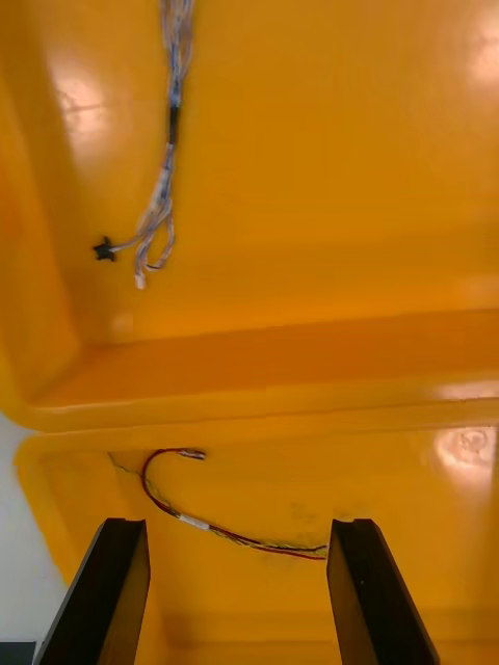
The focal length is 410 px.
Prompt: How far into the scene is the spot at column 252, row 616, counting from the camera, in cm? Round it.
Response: 36 cm

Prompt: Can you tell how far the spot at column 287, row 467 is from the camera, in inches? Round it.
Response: 11 in

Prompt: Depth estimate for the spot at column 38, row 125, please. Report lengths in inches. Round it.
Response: 8 in

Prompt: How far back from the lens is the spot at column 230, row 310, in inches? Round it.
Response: 10 in

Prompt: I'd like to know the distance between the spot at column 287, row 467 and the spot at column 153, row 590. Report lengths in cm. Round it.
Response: 18 cm

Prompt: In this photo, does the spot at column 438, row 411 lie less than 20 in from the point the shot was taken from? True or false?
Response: true

